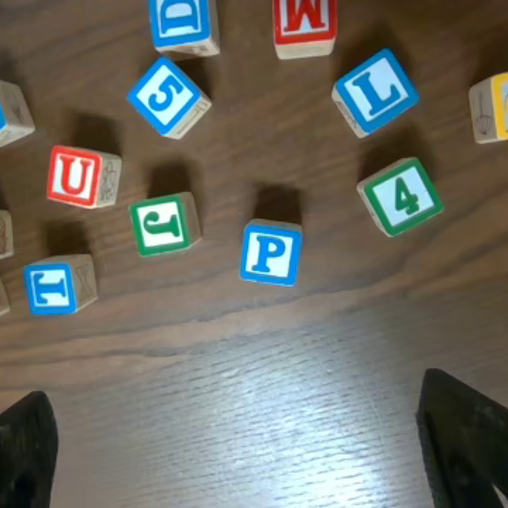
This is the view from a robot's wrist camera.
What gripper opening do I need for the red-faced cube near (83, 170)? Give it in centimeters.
3.8 cm
